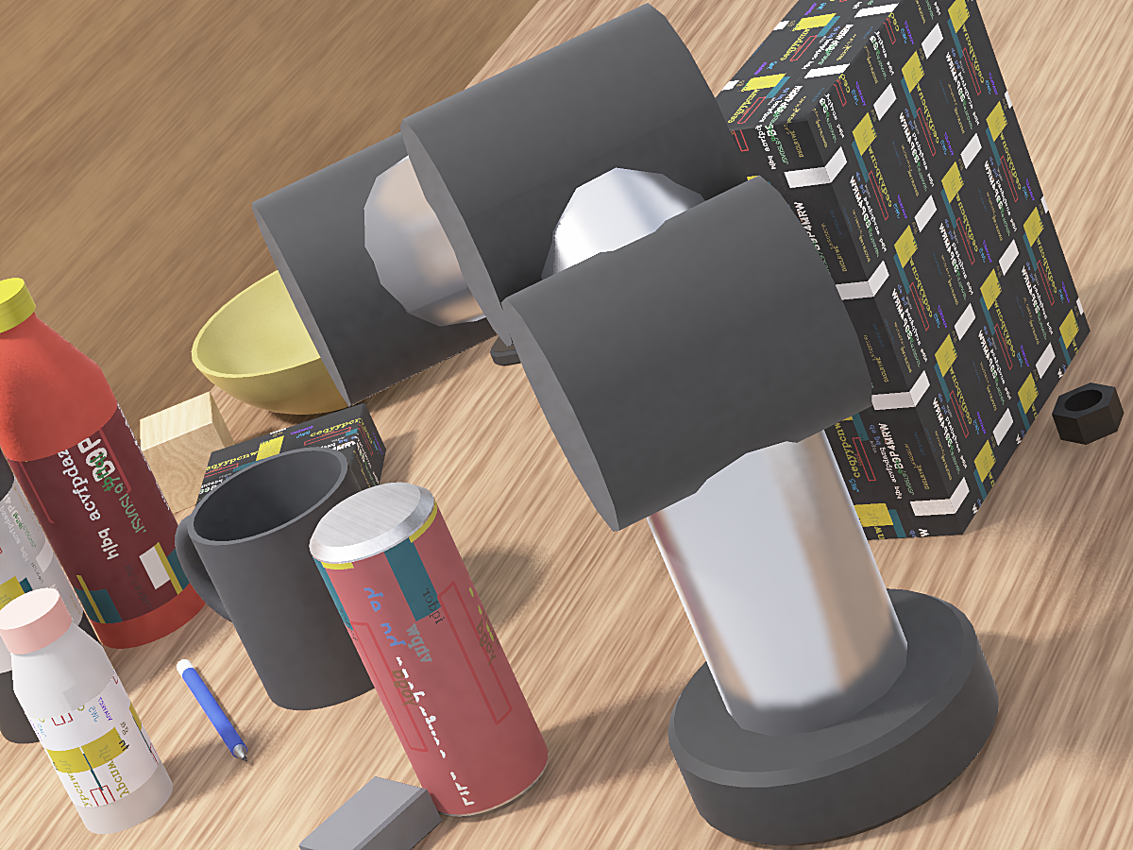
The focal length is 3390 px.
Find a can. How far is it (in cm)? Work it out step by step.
Position in the image: (430, 649)
Opposite edges: (358, 493), (501, 809)
Size in the image = √((501 - 358)² + (809 - 493)²) = 347 px
Physical size ≈ 14.0 cm
Depth = focal length × physical size / size in the image = 3390 × 14.0 / 347 = 136.8 cm
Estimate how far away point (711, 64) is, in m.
2.007
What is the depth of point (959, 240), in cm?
143.9
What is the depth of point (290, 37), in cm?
245.5
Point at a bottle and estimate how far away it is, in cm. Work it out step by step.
Position in the image: (82, 715)
Opposite edges: (20, 596), (138, 823)
Size in the image = √((138 - 20)² + (823 - 596)²) = 256 px
Physical size ≈ 11.2 cm
Depth = focal length × physical size / size in the image = 3390 × 11.2 / 256 = 148.3 cm
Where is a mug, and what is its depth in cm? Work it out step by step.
Position in the image: (277, 574)
Opposite edges: (264, 459), (280, 706)
Size in the image = √((280 - 264)² + (706 - 459)²) = 248 px
Physical size ≈ 11.1 cm
Depth = focal length × physical size / size in the image = 3390 × 11.1 / 248 = 151.7 cm
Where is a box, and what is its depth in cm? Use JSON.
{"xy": [915, 242], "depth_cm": 140.7}
